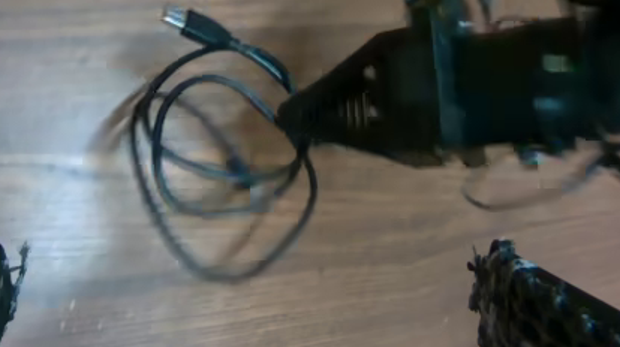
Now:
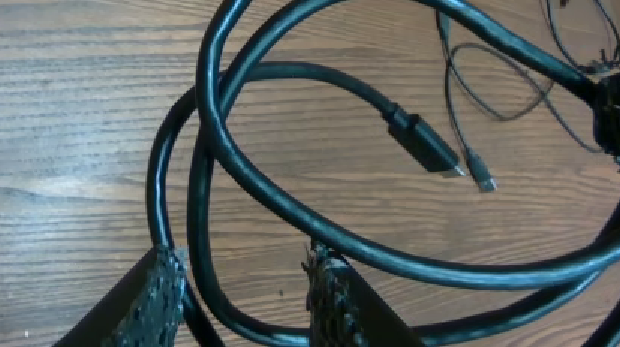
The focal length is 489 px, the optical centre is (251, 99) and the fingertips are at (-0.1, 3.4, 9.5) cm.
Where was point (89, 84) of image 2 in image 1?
[126, 62]
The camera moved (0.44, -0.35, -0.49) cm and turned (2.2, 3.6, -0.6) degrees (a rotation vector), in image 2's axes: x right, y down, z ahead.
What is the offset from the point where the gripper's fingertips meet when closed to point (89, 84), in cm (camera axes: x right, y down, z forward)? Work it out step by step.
Same point in image 1: (126, 62)
Lens distortion: small
Without the rotation = (126, 62) rotated by (-2.2, -3.6, 0.6) degrees = (93, 79)
Disparity in y = 79 − 84 = -5 px, too small to triangulate
Depth by eye ≈ 31.6 cm
Right of the camera = (x − centre x) × depth / focal length = (89 − 251) × 31.6 / 489 = -10.5 cm
Down from the camera = (y − centre y) × depth / focal length = (84 − 99) × 31.6 / 489 = -1.0 cm
From the fingertips = (right, down, depth) − fingertips = (-10.5, -1.0, 31.6) − (-0.1, 3.4, 9.5) = (-10.4, -4.4, 22.1) cm
Would the fingertips close on that exact spot? no
